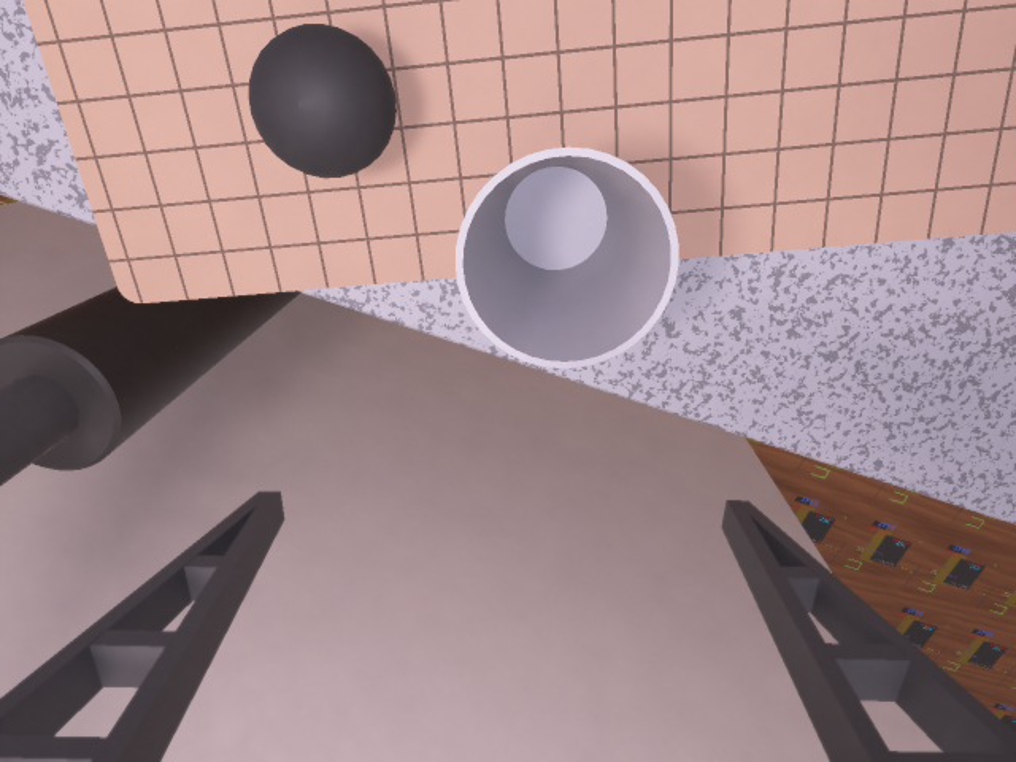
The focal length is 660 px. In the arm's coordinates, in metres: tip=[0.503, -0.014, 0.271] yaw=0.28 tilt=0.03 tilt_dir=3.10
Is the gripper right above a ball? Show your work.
Ball: pixel (323, 100)
Where the gripper would land: (519, 243)
Error right in the picture ~ -0.085 m
Error up in the picture ~ 0.070 m
Picture right, in the arm's axes = (cos(yaw), sin(yaw)) = (cos(0.28), sin(0.28)) = (0.961, 0.276)
Picture up, in the arm's axes = (-sin(yaw), cos(yaw)) = (-0.276, 0.961)
Move = error right * picture right + error up * picture up = -0.085 * (0.961, 0.276) + 0.070 * (-0.276, 0.961) = (-0.101, 0.044) m
Goal = tip + move = (0.503, -0.014) + (-0.101, 0.044) = (0.402, 0.030) m
Length of the move = sqrt((-0.101)**2 + 0.044**2) = 0.110 m
Lined up (within 0.02 m)? 0.110 >= 0.02, so no
